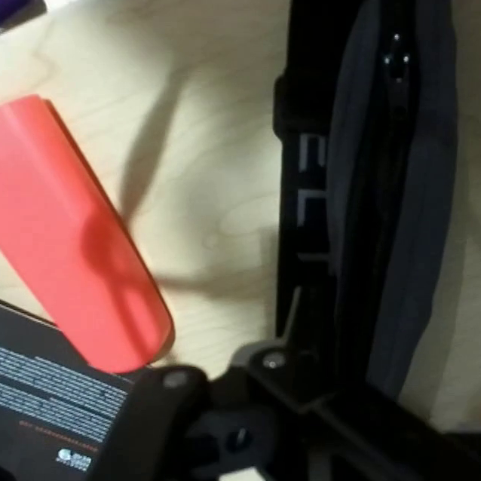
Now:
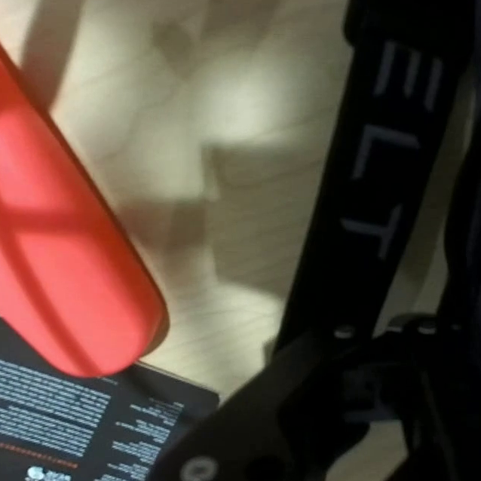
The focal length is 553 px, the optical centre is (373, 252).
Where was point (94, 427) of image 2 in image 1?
[112, 418]
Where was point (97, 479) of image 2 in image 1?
hidden
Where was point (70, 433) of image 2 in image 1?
[94, 422]
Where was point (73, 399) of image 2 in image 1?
[99, 394]
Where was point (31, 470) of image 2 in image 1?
[61, 451]
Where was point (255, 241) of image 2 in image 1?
[242, 275]
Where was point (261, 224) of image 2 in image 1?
[246, 262]
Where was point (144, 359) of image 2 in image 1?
[153, 364]
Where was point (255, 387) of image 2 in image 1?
on the gripper
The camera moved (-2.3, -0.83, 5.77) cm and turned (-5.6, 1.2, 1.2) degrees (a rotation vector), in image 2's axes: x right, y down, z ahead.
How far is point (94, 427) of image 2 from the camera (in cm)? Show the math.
Same point in image 1: (112, 418)
Lens distortion: small
With the camera's turn undone = (112, 418) rotated by (5.6, -1.2, -1.2) degrees = (107, 367)
Shift in y = 367 − 427 = -60 px
Pixels from centre = 367 − 252 = 115 px
Depth = (focal length × move down − pixels from centre × move ahead) / shift = (553 × (-0.83) − 115 × 5.77) / (-60) = (-458.99 − 663.55) / (-60) = -1122.54 / (-60) = 18.7 cm
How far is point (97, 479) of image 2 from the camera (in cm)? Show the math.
Same point in image 1: hidden, so can't triangulate
Estimated depth ≈ 19.8 cm
